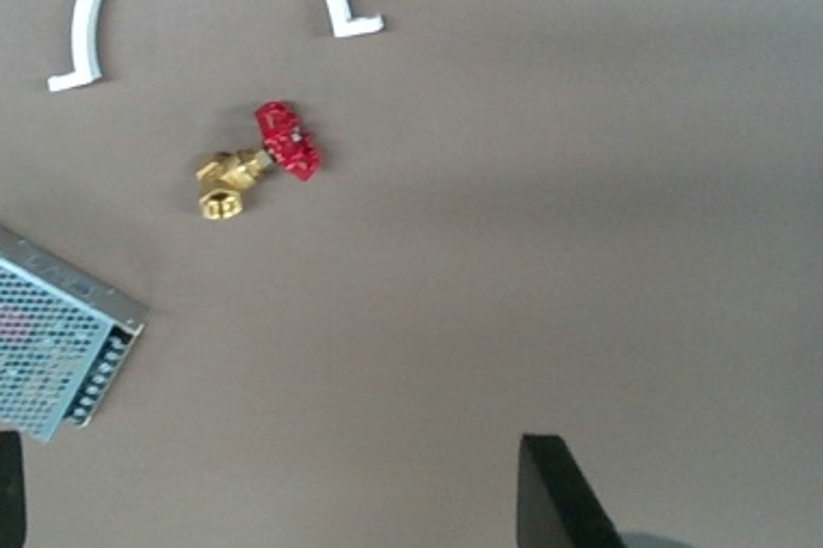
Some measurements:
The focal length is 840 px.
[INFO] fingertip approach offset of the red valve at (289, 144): 13 inches
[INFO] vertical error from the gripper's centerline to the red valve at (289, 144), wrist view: 2 inches up
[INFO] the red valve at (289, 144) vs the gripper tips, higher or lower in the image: higher
